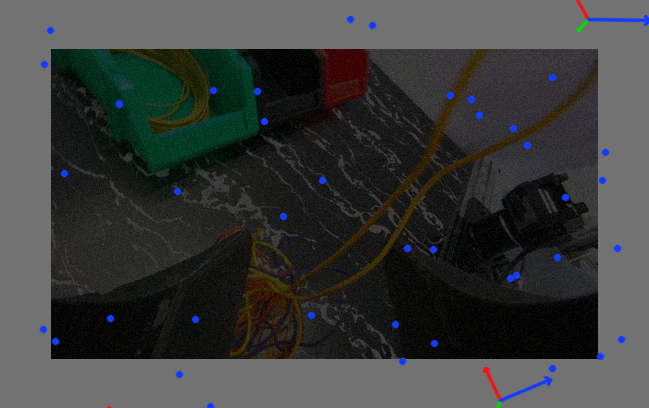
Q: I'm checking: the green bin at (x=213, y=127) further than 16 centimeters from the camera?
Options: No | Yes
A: Yes
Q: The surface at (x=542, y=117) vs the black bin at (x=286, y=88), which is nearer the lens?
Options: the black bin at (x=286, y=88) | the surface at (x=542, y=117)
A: the black bin at (x=286, y=88)
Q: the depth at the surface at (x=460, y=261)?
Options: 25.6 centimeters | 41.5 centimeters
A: 41.5 centimeters
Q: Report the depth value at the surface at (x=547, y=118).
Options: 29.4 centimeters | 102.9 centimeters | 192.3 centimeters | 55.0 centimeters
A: 55.0 centimeters
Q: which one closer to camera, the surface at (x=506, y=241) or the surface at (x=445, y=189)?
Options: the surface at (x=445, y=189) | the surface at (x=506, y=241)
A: the surface at (x=506, y=241)
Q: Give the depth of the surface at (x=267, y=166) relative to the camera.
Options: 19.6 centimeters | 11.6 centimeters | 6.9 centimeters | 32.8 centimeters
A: 32.8 centimeters
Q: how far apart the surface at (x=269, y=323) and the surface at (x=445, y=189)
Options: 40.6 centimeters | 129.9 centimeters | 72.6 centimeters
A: 40.6 centimeters
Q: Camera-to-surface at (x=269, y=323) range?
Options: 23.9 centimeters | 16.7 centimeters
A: 23.9 centimeters
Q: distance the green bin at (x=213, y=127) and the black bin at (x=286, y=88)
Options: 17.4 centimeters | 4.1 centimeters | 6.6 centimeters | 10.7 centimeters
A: 17.4 centimeters
